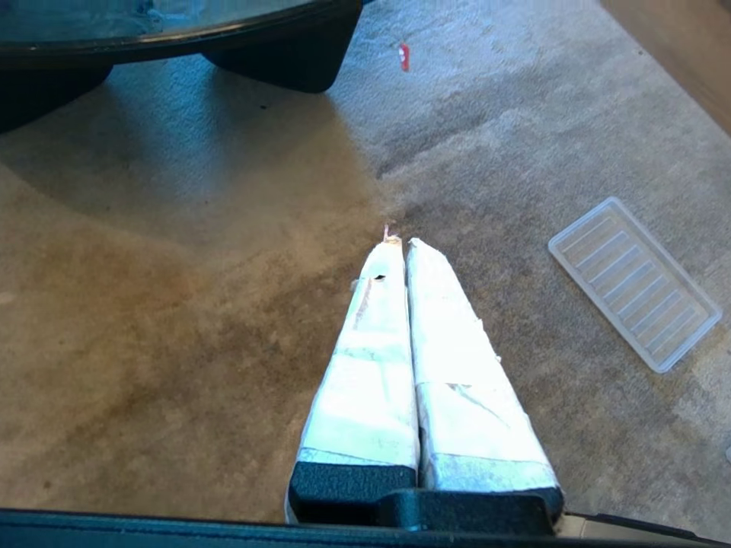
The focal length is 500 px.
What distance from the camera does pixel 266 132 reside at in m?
0.821

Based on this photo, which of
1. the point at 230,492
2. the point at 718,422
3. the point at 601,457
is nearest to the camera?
the point at 230,492

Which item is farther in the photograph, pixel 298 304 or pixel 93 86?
pixel 93 86

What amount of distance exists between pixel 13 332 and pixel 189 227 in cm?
26.6

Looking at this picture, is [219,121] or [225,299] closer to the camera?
[225,299]

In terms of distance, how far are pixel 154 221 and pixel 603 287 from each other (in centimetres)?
71.9

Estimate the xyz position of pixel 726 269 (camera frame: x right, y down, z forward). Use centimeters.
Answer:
(64.2, -0.8, 88.1)

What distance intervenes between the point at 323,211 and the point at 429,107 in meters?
0.300

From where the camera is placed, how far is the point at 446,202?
829mm

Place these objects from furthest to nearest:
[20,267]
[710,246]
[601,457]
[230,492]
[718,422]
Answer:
[710,246], [718,422], [601,457], [20,267], [230,492]

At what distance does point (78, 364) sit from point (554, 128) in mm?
888

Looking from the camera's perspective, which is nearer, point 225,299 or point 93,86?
point 225,299

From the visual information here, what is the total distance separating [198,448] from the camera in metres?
0.617

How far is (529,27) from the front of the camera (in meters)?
1.042

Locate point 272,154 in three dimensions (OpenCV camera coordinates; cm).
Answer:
(-15.4, -19.5, 80.5)

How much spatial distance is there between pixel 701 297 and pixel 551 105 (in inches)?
17.35

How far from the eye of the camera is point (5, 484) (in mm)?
565

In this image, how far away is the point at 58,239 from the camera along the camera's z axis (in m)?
0.689

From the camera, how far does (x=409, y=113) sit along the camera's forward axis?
0.890m

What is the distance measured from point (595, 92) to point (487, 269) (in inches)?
19.40

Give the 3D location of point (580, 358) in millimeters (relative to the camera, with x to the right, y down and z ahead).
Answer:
(331, 131, 761)

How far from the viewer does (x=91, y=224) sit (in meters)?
0.705

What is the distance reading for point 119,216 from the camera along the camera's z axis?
2.357 feet
